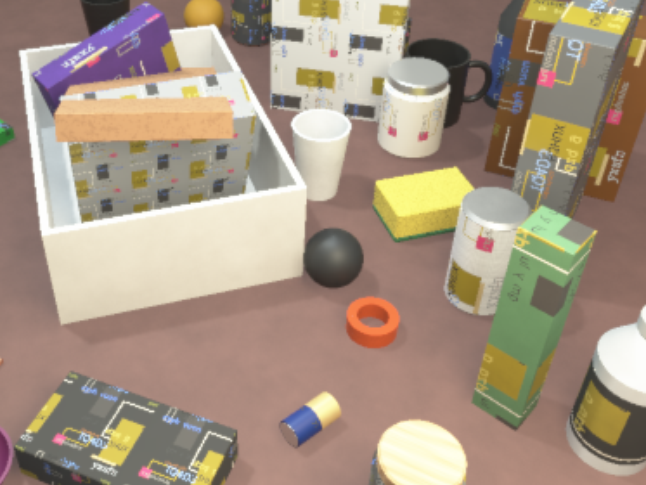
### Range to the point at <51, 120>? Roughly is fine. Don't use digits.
one hundred five centimetres

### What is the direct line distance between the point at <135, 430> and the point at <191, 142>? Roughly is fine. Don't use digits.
thirty centimetres

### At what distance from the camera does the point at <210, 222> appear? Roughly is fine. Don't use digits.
seventy-eight centimetres

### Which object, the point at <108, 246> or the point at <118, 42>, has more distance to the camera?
the point at <118, 42>

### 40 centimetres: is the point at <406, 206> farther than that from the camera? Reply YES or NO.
YES

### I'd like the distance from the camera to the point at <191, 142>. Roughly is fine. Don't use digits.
eighty-two centimetres

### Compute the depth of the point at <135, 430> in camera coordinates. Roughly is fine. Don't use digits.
sixty-six centimetres

